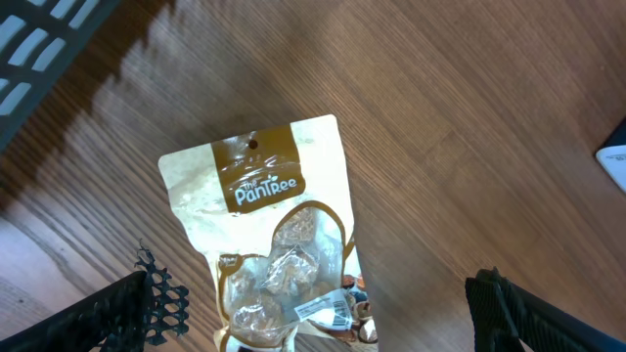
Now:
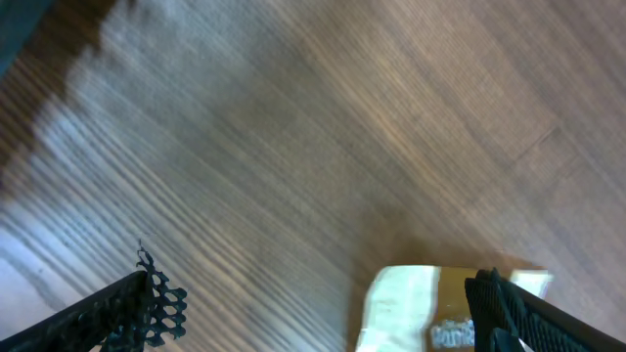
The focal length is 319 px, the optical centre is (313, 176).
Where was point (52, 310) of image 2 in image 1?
[70, 283]
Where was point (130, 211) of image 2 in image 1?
[138, 198]
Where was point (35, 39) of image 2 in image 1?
[71, 70]
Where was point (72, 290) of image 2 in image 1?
[87, 264]
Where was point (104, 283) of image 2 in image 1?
[115, 259]
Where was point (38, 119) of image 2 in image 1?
[69, 129]
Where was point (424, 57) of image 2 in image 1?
[355, 82]
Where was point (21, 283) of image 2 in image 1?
[45, 260]
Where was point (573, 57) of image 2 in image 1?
[457, 82]
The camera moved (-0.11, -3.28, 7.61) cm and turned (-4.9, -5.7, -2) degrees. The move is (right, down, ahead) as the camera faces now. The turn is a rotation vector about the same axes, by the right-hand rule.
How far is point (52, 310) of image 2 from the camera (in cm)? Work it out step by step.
In image 1: (70, 283)
Lens distortion: small
Corrected for the turn = (70, 283) rotated by (4.9, 5.7, 2) degrees = (119, 240)
Disparity in y = 240 - 310 = -70 px
Pixels from centre = 240 - 176 = 64 px
Depth = (focal length · move down - pixels from centre · move ahead) / disparity = (319 · (-3.28) - 64 · 7.61) / (-70) = (-1046.32 - 487.04) / (-70) = -1533.36 / (-70) = 21.9 cm
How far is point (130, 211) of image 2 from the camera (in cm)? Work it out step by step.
In image 1: (138, 198)
Lens distortion: small
Corrected for the turn = (138, 198) rotated by (4.9, 5.7, 2) degrees = (177, 165)
Disparity in x = 177 - 130 = 47 px
Pixels from centre = 177 - 313 = -136 px
Depth = (focal length · move right - pixels from centre · move ahead) / disparity = (319 · (-0.11) - (-136) · 7.61) / 47 = (-35.09 - (-1034.96)) / 47 = 999.87 / 47 = 21.3 cm
